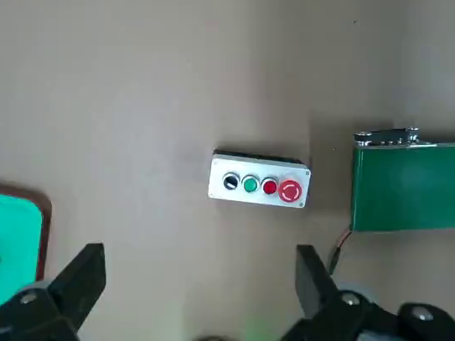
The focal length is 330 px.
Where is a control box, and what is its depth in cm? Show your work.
Position in the image: (249, 178)
Edges: (210, 173), (309, 185)
Size in pixels = √((309 - 210)² + (185 - 173)²) = 100 px
True size ≈ 17.0 cm
Depth = focal length × true size / size in pixels = 330 × 17.0 / 100 = 56.1 cm
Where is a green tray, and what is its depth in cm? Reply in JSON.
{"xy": [407, 188], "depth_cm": 56.6}
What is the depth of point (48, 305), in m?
0.10
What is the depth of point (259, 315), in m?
0.69
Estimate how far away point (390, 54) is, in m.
0.58
